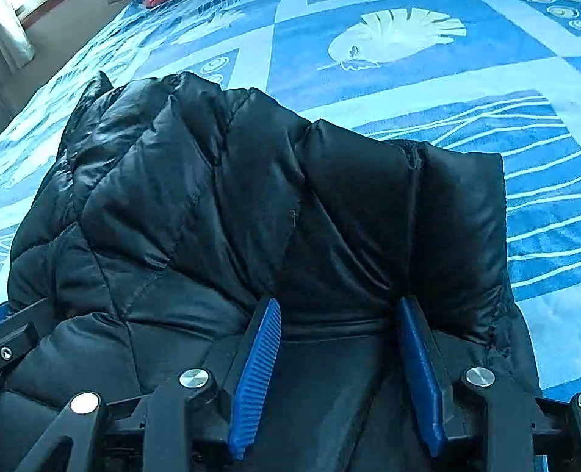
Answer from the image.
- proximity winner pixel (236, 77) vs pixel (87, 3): Pixel (236, 77)
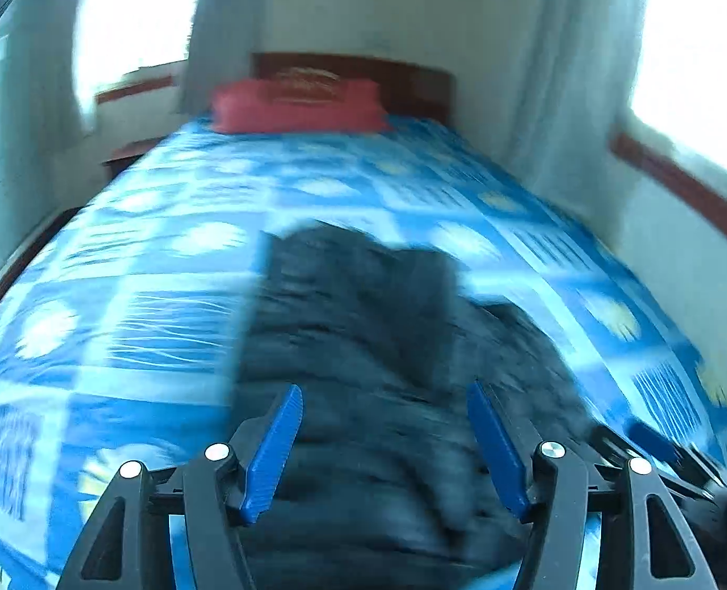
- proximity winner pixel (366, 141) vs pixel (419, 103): Pixel (366, 141)
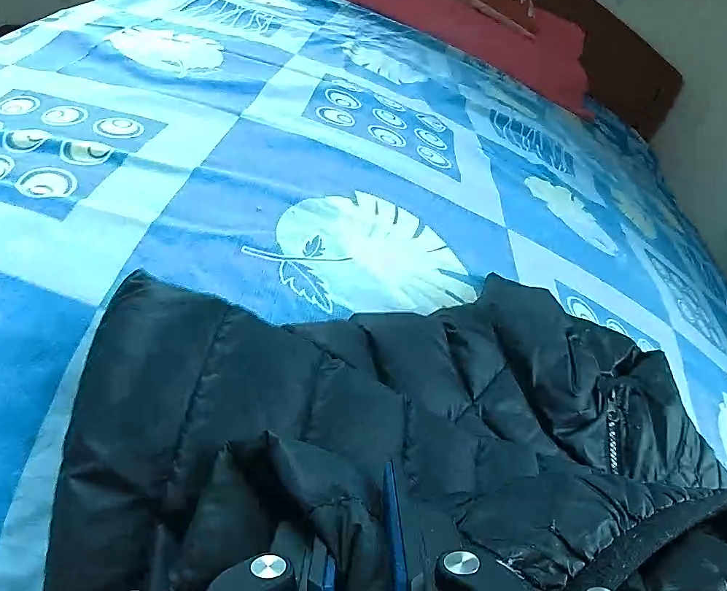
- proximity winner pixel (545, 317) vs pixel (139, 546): Pixel (139, 546)
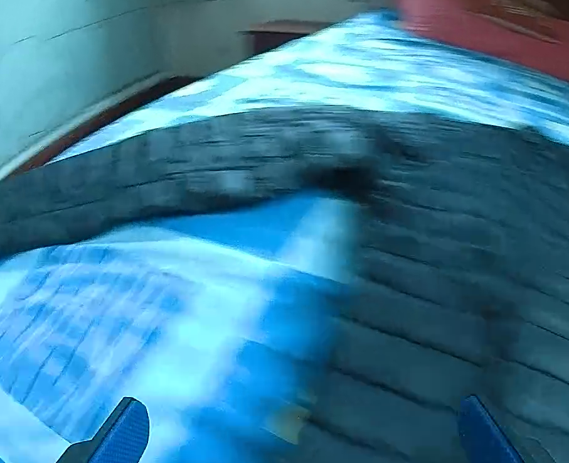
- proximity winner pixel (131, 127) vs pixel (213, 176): Pixel (213, 176)
